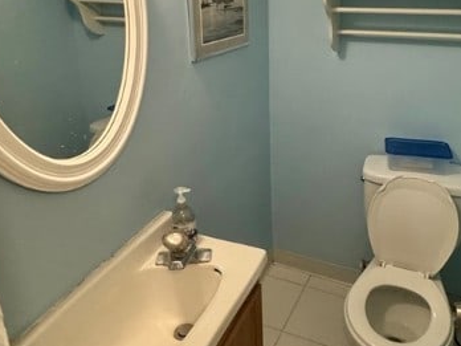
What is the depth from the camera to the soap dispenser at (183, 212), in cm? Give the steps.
Opposite edges: (181, 186), (188, 237)
True size across the view: about 15.6 cm
Size in the image = sqrt((188 - 181)^2 + (237 - 186)^2) = 51 px
Focal length: about 390 px
Distance = focal length * true size / size in the image = 390 * 15.6 / 51 = 119.3 cm
